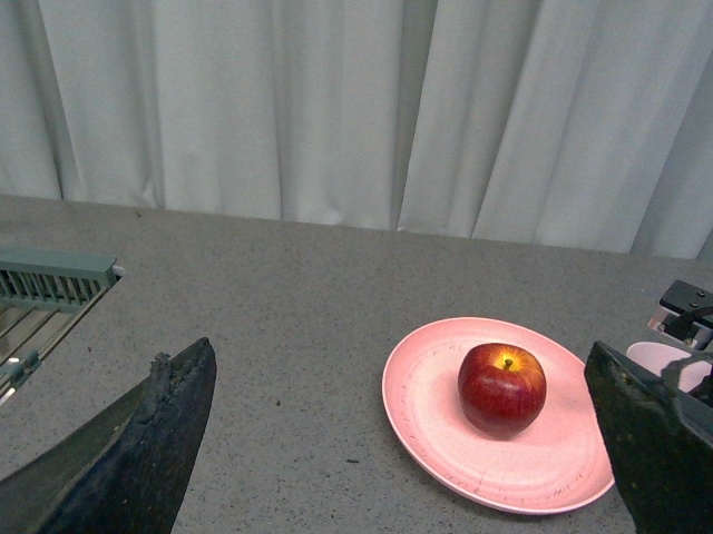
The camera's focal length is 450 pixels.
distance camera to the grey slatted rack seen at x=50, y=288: 65.4 centimetres
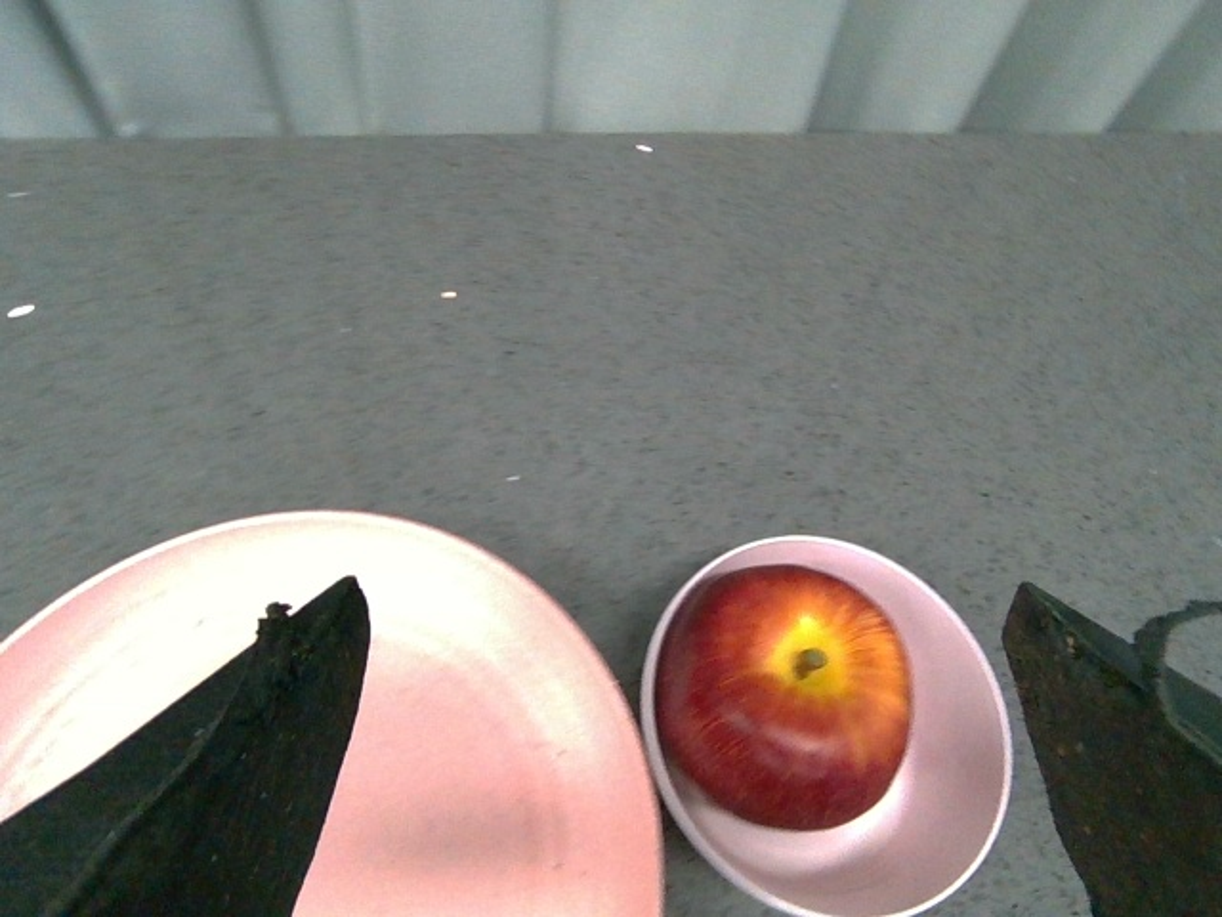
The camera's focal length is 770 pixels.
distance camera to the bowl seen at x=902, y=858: 24.0 centimetres
